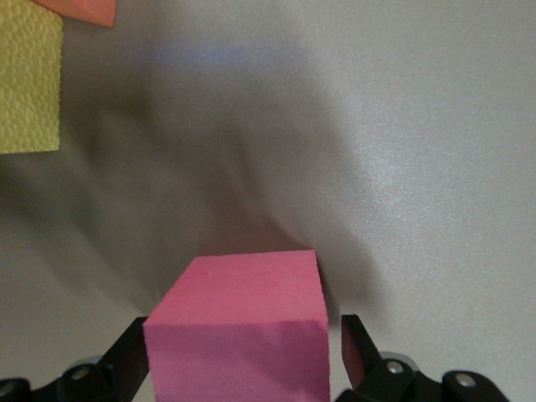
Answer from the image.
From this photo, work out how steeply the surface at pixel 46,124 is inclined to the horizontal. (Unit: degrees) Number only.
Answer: 87
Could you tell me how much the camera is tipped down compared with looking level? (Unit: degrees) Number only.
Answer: 78
